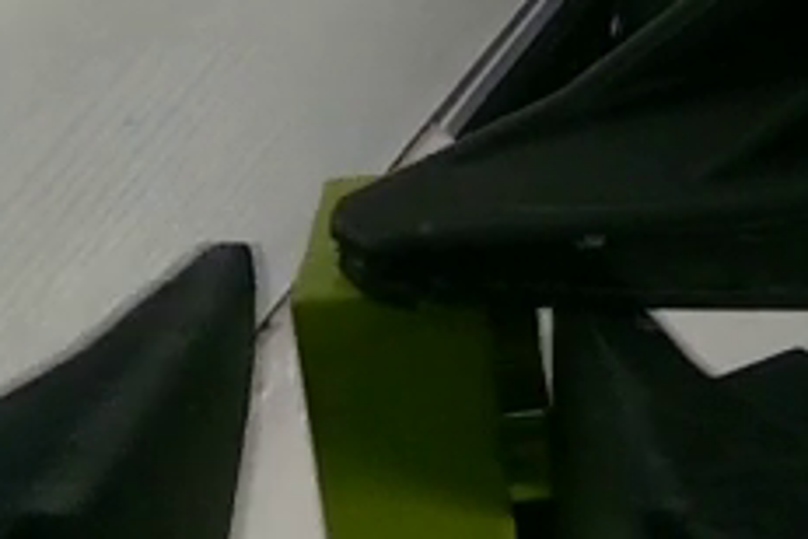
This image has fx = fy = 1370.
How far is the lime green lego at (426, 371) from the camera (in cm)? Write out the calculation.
Physical size ≈ 1.8 cm
Edges: (307, 385), (498, 364)
Size in pixels = √((498 - 307)² + (385 - 364)²) = 192 px
Distance from the camera = focal length · physical size / size in pixels = 1370 · 1.8 / 192 = 12.8 cm
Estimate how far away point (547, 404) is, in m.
0.132
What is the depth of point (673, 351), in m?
0.110
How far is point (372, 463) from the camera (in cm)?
13.2
